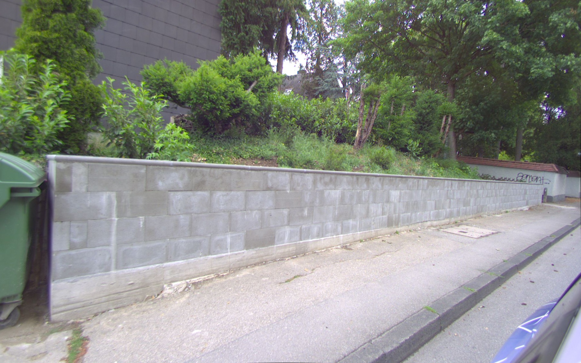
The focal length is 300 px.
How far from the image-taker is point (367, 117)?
9653mm

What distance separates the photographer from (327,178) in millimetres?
4897

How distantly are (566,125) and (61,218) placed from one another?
25448 millimetres

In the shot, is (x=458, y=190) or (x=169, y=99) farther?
(x=458, y=190)

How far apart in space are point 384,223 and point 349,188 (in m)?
1.36

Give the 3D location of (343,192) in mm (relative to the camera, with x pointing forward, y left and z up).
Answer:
(5177, -986, -242)

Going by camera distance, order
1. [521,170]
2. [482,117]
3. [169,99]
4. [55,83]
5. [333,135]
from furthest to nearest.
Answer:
[521,170]
[482,117]
[333,135]
[169,99]
[55,83]

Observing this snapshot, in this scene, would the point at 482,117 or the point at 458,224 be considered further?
the point at 482,117

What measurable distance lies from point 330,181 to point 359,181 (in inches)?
29.7

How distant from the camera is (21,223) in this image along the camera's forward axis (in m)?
2.45

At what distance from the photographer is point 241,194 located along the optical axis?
384cm

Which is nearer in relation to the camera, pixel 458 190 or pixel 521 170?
pixel 458 190

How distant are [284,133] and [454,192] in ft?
16.3

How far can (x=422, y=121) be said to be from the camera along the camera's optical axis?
41.5ft

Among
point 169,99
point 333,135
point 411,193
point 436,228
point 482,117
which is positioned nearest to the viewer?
point 169,99

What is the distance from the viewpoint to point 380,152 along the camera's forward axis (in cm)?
861

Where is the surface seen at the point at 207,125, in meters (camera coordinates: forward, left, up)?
(6.52, 1.72, 1.10)

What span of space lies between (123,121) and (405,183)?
217 inches

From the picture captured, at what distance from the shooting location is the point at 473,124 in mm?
15835

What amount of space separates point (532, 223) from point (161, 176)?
35.1 feet

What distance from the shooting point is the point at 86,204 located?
2759mm

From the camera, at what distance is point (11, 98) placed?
149 inches

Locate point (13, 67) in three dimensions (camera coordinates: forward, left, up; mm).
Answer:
(3710, 3378, 1319)
